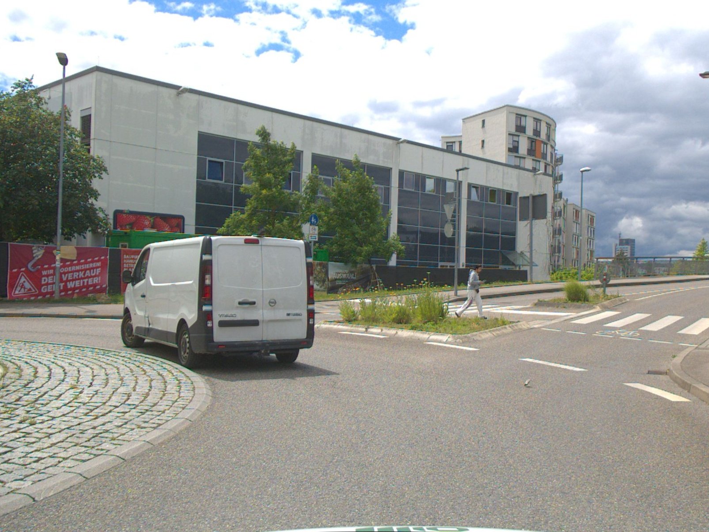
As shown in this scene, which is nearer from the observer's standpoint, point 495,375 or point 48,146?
point 495,375

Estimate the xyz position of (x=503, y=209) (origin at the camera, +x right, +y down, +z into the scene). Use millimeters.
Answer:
(12320, -4461, 58692)

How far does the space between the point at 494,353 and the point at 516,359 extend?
723 millimetres

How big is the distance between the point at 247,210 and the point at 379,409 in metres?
26.6

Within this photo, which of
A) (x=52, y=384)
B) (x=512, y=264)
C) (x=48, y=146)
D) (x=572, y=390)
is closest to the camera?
(x=52, y=384)

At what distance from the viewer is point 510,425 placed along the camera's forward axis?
23.4 ft

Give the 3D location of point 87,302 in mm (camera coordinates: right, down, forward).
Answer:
(-9383, 1209, 25489)

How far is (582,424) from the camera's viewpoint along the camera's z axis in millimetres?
7140

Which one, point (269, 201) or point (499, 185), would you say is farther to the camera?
point (499, 185)

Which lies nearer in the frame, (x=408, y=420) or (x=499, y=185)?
(x=408, y=420)

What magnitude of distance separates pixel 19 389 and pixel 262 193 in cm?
2395

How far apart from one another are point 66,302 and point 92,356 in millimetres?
14220

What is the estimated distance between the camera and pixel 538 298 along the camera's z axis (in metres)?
28.8

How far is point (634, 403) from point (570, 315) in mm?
12691

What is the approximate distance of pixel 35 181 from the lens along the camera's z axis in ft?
87.8

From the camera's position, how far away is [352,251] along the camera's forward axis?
38.4 metres

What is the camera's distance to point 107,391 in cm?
835

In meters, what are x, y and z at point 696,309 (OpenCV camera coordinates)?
(10.92, 1.33, 22.58)

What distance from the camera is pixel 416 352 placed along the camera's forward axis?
43.7ft

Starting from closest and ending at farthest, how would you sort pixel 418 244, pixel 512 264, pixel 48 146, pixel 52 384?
pixel 52 384
pixel 48 146
pixel 418 244
pixel 512 264

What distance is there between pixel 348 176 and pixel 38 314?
20689 millimetres

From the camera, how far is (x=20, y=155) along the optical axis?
83.2 feet

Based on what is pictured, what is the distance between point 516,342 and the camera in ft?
49.7
